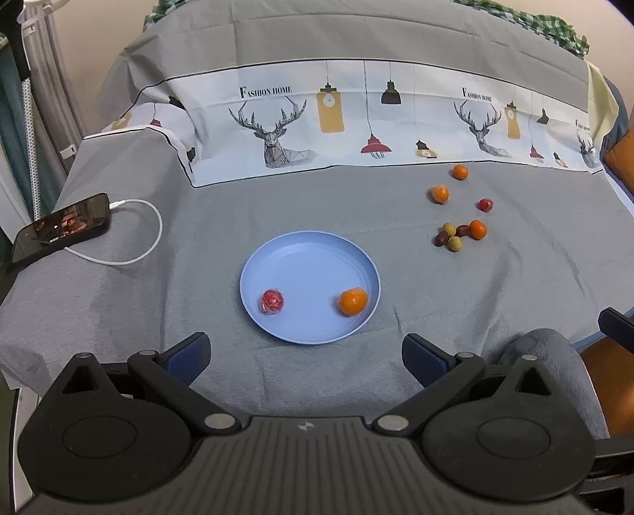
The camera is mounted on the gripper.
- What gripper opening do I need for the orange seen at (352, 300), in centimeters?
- 4.1 cm.
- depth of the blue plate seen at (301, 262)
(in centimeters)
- 46.1 cm.
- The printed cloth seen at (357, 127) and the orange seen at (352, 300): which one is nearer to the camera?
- The orange.
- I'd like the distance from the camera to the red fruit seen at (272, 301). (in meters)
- 0.393 m.
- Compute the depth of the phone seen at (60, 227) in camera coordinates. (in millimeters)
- 278 mm.
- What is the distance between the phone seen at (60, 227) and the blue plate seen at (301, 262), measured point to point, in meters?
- 0.363 m.
